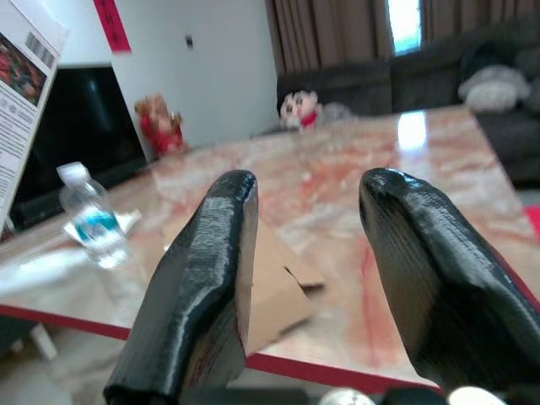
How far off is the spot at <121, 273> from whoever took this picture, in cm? About 37.7 centimetres.
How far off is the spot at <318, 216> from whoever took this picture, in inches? About 15.8 inches.
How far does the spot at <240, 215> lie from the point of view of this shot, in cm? About 6.8 centimetres.
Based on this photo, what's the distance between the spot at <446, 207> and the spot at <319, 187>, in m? About 0.429 metres.
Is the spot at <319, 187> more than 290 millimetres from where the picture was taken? Yes.
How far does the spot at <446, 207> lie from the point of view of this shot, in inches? About 2.6 inches.
